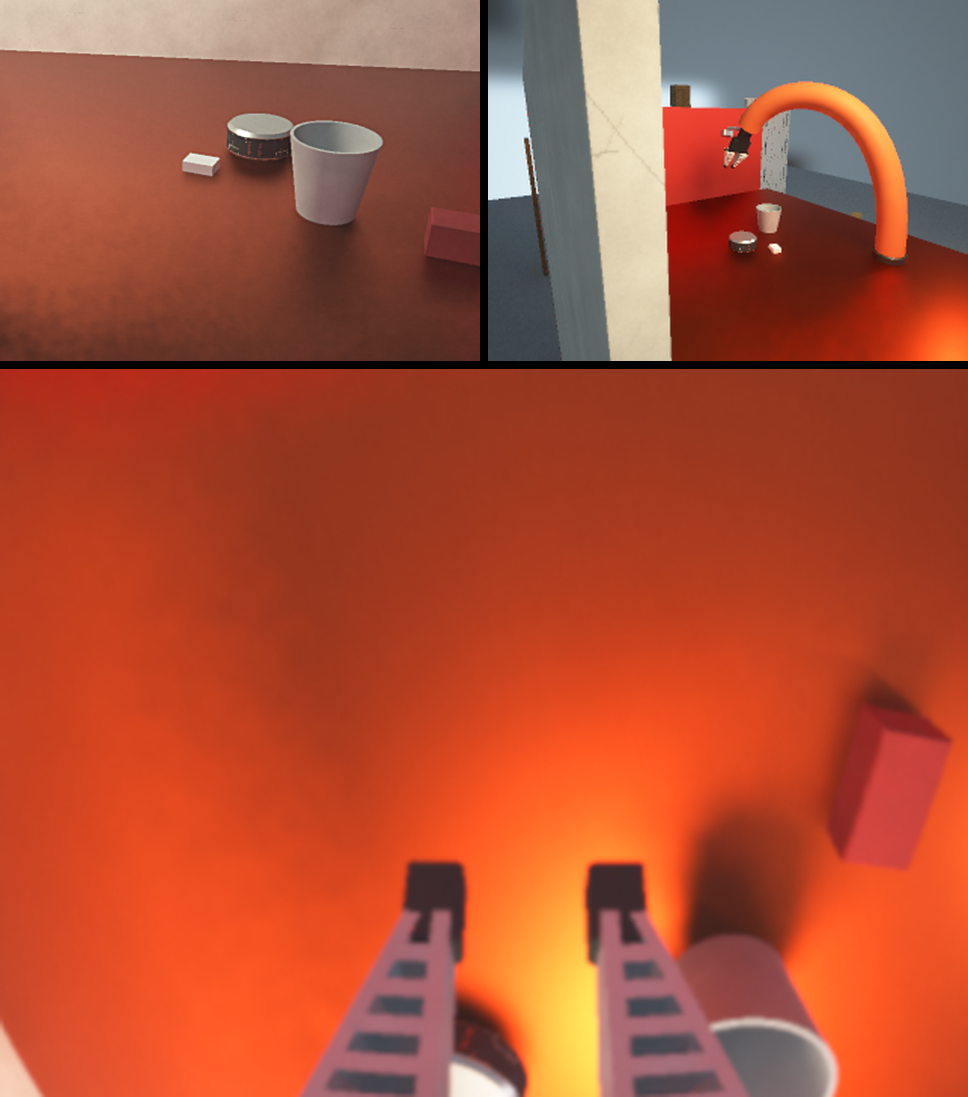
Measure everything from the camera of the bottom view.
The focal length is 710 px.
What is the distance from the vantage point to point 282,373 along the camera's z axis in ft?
0.97

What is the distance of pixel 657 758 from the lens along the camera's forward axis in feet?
1.03

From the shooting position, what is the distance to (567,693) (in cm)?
31.5

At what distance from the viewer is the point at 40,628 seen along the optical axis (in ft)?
1.23

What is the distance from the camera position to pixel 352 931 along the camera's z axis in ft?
1.27

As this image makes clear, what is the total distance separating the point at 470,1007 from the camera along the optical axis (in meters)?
0.39

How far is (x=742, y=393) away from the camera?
0.26 metres

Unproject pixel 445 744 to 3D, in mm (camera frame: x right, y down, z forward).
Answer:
(-18, 5, 336)

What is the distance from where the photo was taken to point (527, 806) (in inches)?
13.27

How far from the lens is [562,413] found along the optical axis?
277 mm
